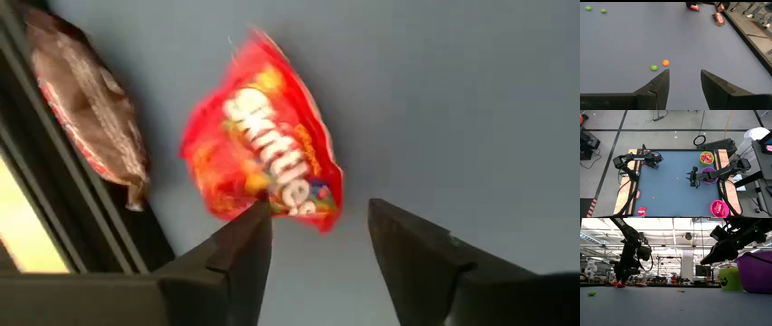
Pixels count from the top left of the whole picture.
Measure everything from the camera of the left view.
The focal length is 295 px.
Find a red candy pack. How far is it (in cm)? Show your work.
Position in the image: (267, 167)
Edge pixels: (195, 181), (321, 116)
Apparent size = sqrt((321 - 195)^2 + (181 - 116)^2) = 142 px
Actual size ≈ 5.4 cm
Depth = focal length * actual size / apparent size = 295 * 5.4 / 142 = 11.2 cm
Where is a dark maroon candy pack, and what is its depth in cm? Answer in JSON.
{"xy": [86, 100], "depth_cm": 12.7}
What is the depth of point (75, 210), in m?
0.169
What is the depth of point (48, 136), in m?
0.155
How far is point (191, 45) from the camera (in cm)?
12.5
